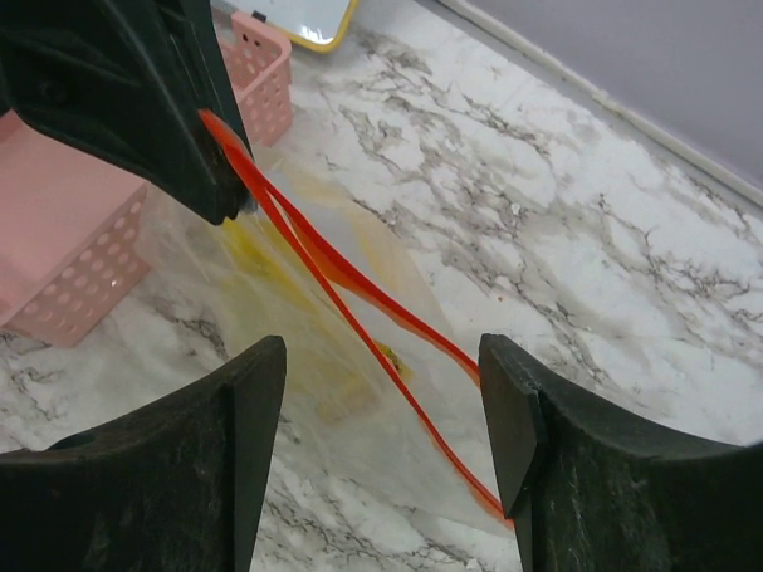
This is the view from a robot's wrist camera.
the bag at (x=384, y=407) observed depth: 0.364 m
